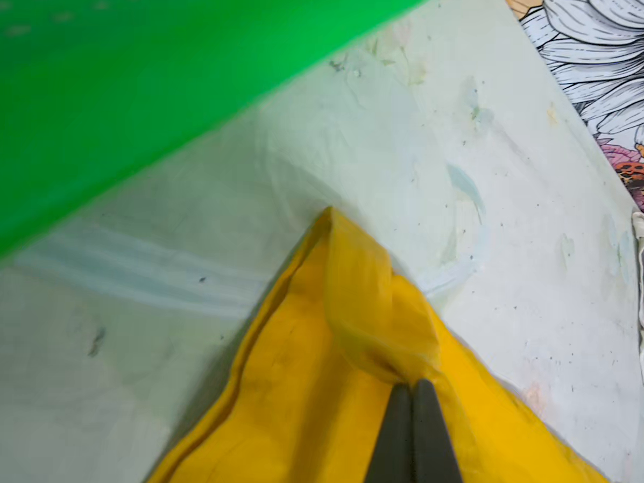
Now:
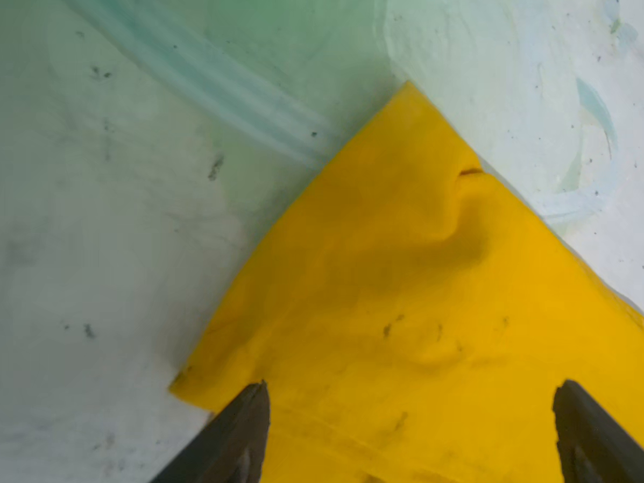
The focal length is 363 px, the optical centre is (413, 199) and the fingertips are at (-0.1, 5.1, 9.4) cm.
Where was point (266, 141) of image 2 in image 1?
[153, 300]
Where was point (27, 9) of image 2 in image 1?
out of view
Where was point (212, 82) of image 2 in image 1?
[91, 258]
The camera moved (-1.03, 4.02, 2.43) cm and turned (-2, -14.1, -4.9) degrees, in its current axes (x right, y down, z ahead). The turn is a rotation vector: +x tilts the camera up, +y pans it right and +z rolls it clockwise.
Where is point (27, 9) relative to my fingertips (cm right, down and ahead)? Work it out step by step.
In image 1: out of view, so can't triangulate
Depth ≈ 9.3 cm
Right of the camera ≈ -9.9 cm
Down from the camera ≈ -4.6 cm
From the fingertips = (right, down, depth) − fingertips = (-9.9, -4.6, 9.3) − (-0.1, 5.1, 9.4) = (-9.8, -9.7, -0.1) cm
Is that point where the fingertips would close? no
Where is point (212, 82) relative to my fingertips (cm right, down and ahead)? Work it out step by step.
In image 1: (91, 258)
Lens distortion: small, but non-square pixels can throw off triangulation
Depth ≈ 11.5 cm
Right of the camera ≈ -6.4 cm
Down from the camera ≈ -3.5 cm
From the fingertips = (right, down, depth) − fingertips = (-6.4, -3.5, 11.5) − (-0.1, 5.1, 9.4) = (-6.3, -8.6, 2.1) cm
Is that point where the fingertips would close? no
